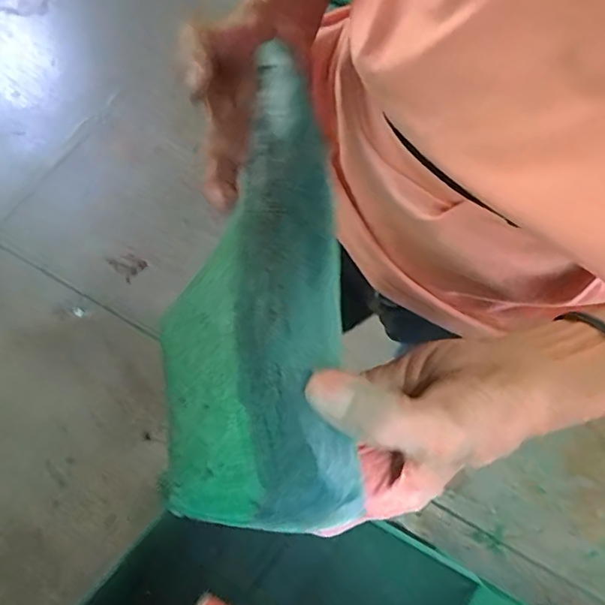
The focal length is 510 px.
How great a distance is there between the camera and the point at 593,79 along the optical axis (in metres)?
0.231

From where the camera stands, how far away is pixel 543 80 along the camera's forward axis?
0.810ft

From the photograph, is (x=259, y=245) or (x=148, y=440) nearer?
(x=259, y=245)

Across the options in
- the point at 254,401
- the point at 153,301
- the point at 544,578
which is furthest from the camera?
the point at 153,301

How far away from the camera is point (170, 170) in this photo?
1.535 meters

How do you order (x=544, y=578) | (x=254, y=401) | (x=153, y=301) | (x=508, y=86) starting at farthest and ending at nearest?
1. (x=153, y=301)
2. (x=544, y=578)
3. (x=508, y=86)
4. (x=254, y=401)

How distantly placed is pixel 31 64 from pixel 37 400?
109.9 centimetres

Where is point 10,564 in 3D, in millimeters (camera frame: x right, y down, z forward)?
(-594, 534, 1042)

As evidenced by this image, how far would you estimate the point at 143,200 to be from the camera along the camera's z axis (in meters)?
1.460

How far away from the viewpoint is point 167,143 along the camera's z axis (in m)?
1.566

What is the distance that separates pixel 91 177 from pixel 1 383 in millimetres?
627

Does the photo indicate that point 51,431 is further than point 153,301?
No

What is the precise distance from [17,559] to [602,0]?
1278 mm

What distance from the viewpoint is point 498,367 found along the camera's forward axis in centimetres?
25.8

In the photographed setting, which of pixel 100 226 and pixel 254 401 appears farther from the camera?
pixel 100 226

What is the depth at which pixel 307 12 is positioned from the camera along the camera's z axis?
37.0 cm

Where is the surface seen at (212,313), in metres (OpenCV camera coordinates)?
(-0.045, 0.005, 0.256)

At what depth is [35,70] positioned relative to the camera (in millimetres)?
1624

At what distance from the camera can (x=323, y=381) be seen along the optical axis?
0.701 ft

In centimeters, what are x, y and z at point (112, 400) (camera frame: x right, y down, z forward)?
(-46.7, 24.1, 125.6)

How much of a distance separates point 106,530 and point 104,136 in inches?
43.27

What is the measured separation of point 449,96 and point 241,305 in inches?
6.48

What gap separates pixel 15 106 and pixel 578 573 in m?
1.924
